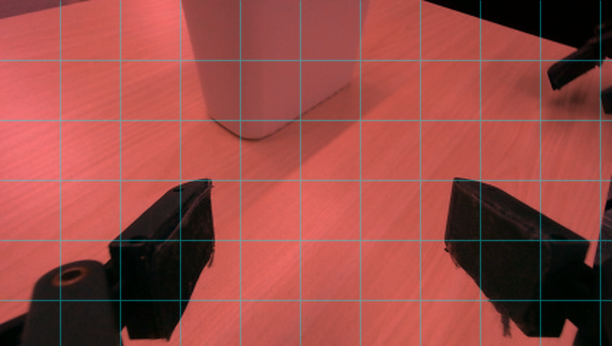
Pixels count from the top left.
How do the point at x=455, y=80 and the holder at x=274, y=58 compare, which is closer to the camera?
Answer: holder at x=274, y=58
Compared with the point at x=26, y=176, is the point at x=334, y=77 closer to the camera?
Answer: nope
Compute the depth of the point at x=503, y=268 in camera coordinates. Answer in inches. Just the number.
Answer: 2.9
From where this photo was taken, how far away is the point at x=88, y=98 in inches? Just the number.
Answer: 10.7
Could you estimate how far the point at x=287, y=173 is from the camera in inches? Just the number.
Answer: 9.0
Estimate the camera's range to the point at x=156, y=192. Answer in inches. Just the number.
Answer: 8.2
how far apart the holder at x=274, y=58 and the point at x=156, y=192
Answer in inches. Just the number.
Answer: 4.7
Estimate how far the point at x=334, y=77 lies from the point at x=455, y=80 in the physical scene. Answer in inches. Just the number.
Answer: 6.0
